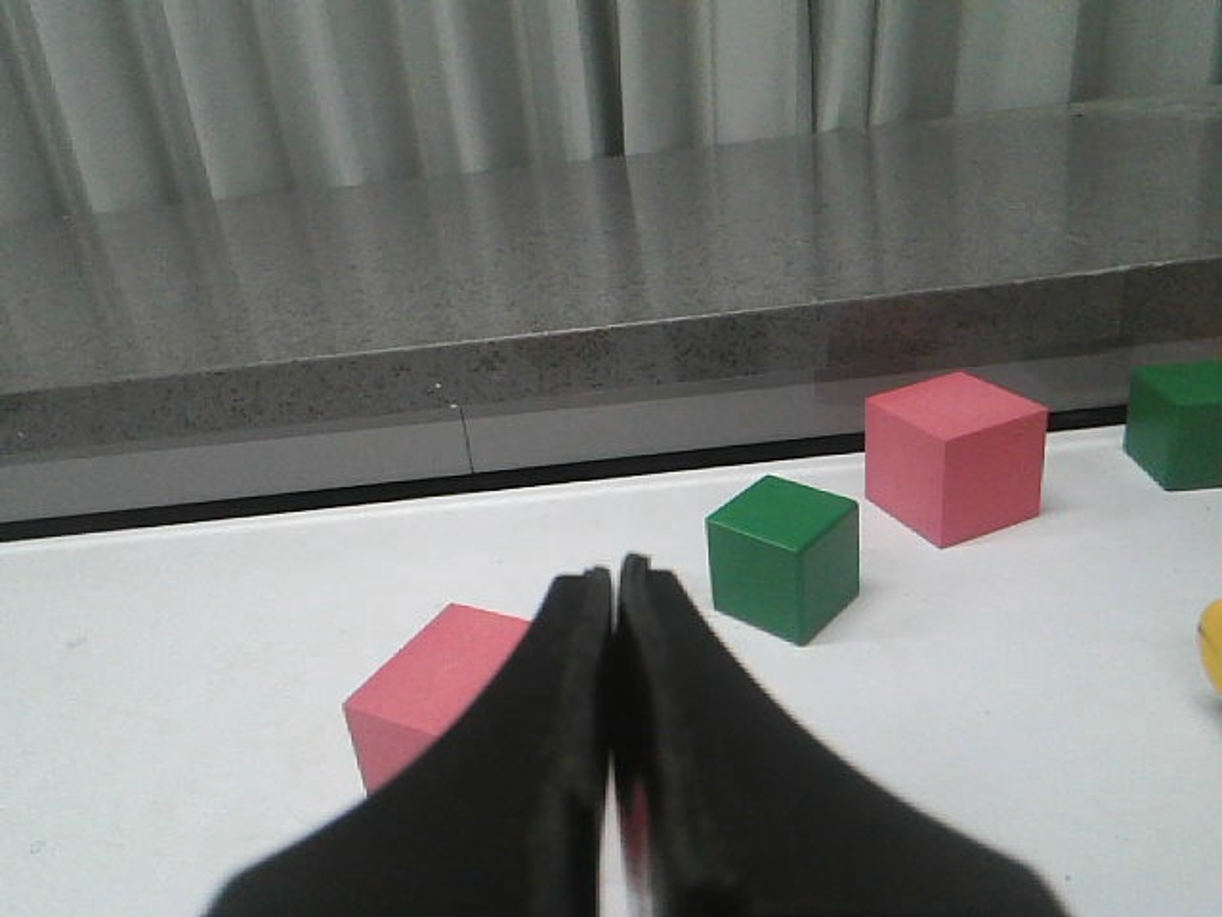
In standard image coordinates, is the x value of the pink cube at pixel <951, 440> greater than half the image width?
yes

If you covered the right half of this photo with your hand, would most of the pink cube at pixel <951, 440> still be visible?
no

